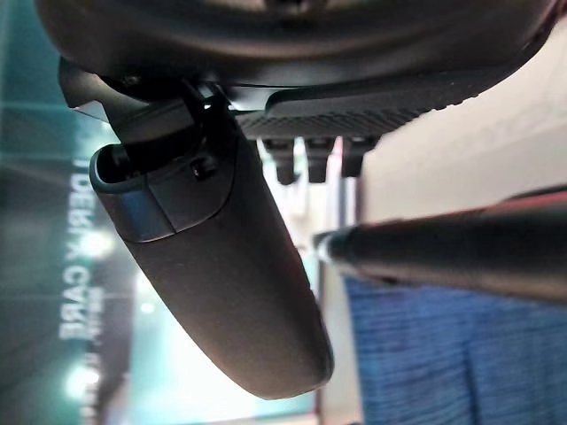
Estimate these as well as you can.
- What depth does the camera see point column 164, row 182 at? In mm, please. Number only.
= 60
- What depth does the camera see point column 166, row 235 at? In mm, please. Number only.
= 65
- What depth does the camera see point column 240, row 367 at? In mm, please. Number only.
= 83
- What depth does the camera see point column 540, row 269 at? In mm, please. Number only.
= 84
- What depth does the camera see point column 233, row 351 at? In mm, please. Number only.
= 80
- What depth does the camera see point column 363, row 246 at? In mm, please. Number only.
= 148
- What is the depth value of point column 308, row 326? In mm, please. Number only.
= 84
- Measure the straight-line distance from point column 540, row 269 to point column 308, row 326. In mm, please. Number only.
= 76
